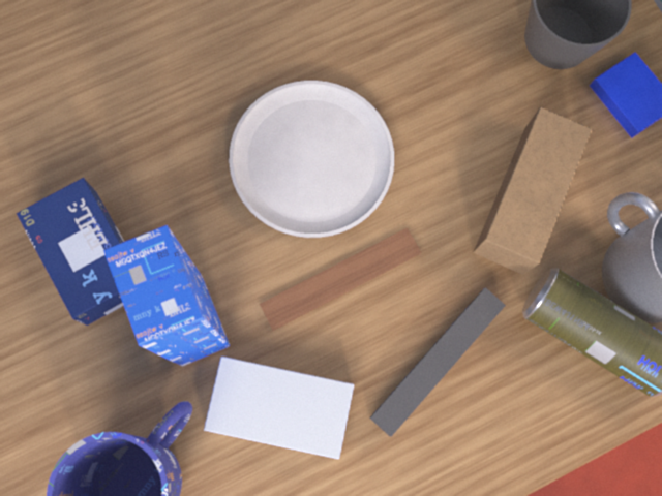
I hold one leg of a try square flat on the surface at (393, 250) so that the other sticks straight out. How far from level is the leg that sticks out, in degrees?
90 degrees
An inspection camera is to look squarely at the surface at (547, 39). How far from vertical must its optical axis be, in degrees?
82 degrees
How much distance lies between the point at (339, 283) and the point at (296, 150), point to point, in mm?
134 mm
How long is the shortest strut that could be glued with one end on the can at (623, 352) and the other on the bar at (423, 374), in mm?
15 mm
